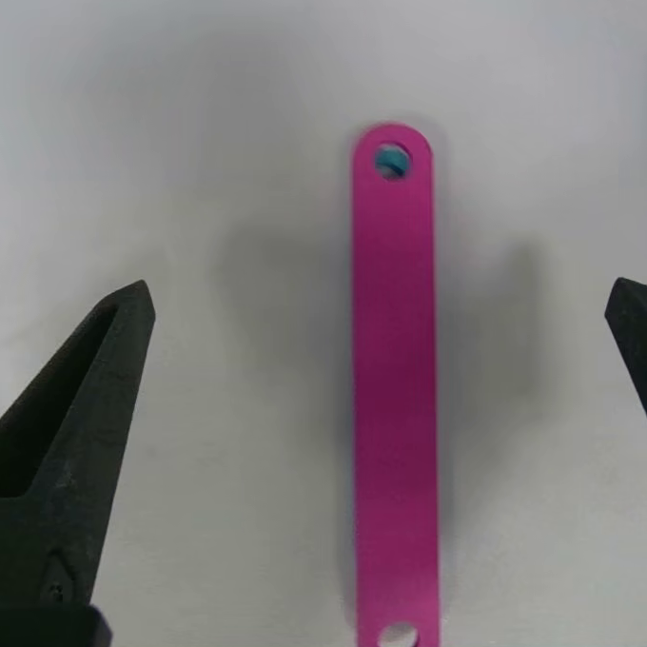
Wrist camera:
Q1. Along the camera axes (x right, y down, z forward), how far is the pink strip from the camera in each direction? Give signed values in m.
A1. [0.013, -0.030, 0.149]

